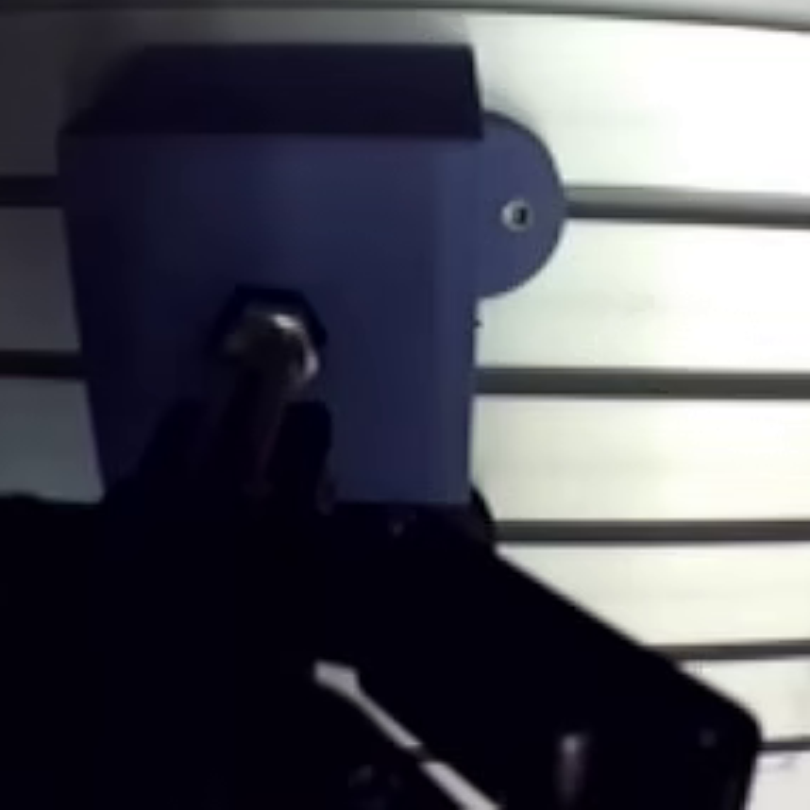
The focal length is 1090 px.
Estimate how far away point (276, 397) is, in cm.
17.1
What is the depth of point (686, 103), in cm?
24.6
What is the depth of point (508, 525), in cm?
30.5
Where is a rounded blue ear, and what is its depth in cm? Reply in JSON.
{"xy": [525, 196], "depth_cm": 24.7}
